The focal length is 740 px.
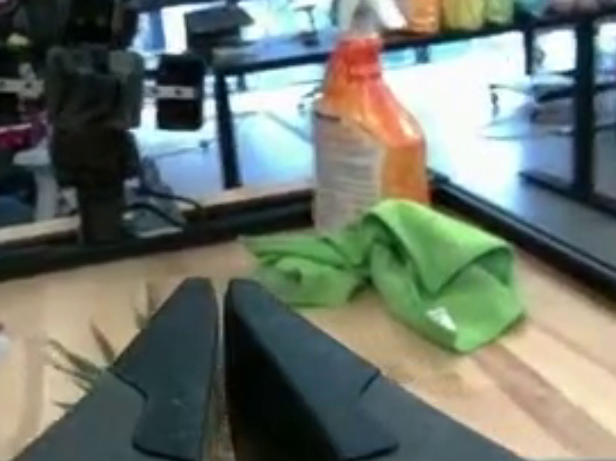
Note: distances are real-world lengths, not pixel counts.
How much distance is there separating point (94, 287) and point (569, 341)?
40.9cm

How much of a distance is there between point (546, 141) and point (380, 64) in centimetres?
328.6

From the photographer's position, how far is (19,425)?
490 millimetres

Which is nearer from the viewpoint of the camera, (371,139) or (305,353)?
(305,353)

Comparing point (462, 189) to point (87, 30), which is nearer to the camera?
point (87, 30)

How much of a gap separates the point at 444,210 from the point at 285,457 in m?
0.78

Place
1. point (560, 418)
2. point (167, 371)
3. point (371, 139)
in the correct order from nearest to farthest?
point (167, 371) < point (560, 418) < point (371, 139)

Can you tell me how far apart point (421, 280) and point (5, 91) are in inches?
13.76

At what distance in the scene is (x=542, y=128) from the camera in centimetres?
392.8

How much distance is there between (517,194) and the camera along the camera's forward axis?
328.7 cm

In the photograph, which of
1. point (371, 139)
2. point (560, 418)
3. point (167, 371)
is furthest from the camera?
point (371, 139)

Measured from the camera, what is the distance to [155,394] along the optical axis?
6.7 cm

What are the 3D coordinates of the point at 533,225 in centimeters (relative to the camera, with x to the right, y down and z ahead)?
(20.3, -0.6, 74.1)

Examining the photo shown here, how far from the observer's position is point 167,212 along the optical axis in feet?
2.68

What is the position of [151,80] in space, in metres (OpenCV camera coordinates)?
(-0.127, -0.122, 0.586)

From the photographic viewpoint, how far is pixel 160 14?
11.402 feet

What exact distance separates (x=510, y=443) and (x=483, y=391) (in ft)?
0.18

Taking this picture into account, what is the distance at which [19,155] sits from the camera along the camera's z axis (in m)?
1.89

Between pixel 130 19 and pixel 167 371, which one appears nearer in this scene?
pixel 167 371

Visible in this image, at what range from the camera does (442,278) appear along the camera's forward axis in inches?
23.35

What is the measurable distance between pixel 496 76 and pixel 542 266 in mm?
3527

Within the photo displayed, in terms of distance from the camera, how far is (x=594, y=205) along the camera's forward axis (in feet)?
10.11

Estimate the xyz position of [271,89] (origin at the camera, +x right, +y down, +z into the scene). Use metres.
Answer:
(-0.190, -0.703, 3.710)
